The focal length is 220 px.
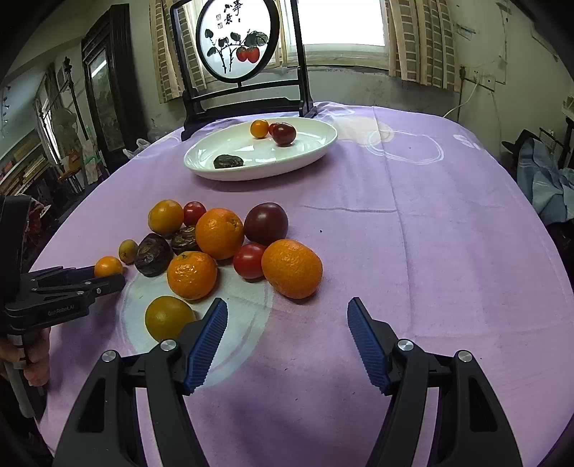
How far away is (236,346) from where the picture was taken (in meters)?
0.141

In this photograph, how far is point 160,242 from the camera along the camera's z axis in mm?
198

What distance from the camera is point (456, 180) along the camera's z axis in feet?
0.792

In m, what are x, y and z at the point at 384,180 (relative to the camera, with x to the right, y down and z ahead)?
(0.125, -0.083, 0.260)

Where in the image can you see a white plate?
(316, 143)

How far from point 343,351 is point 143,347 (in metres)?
0.155

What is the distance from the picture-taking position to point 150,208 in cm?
28.6

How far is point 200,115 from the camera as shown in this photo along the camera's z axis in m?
0.544

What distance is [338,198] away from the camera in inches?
9.59

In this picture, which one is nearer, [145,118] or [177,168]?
[177,168]

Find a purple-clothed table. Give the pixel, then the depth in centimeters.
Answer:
(430, 223), 19.6 centimeters

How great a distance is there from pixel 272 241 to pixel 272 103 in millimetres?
457

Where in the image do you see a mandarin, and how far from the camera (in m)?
(291, 268), 0.141 m

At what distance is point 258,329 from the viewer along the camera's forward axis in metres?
0.149

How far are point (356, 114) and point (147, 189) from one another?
19.11 inches

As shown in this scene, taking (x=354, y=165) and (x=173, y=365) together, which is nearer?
(x=173, y=365)

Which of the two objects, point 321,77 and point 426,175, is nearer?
point 426,175

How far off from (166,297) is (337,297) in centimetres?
12.5

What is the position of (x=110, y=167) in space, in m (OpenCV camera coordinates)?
(-1.549, -0.676, 1.378)

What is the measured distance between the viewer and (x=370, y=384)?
0.109m
